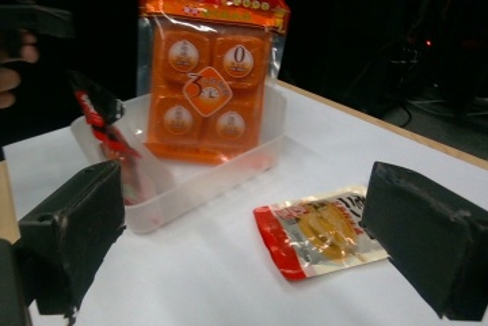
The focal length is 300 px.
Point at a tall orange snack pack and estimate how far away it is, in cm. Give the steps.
Position in the image: (210, 41)
Endpoints: (138, 82), (270, 82)
Size in pixels = 270 - 138 = 132 px
Real size ≈ 17.0 cm
Distance from the camera = focal length * real size / size in pixels = 300 * 17.0 / 132 = 38.6 cm
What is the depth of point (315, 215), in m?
0.298
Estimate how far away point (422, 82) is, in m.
1.756
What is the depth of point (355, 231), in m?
0.280
